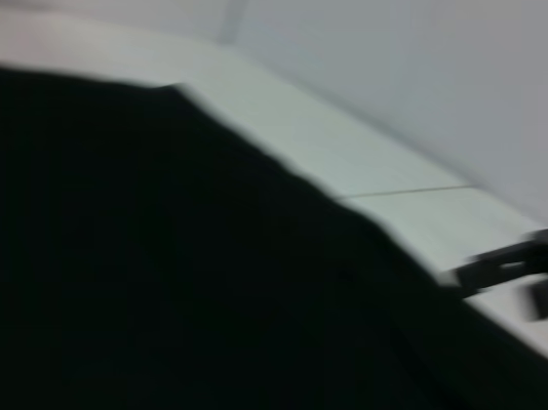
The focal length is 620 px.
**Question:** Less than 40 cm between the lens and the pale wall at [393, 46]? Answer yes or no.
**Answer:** No.

